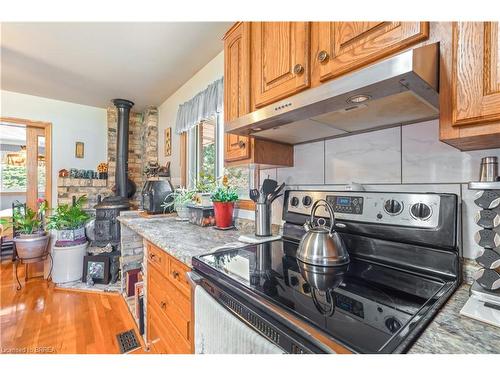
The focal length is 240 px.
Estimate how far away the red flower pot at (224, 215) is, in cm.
164.6
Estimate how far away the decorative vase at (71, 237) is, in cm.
297.9
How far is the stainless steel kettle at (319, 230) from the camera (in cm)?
87.4
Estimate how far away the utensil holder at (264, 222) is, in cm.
132.3
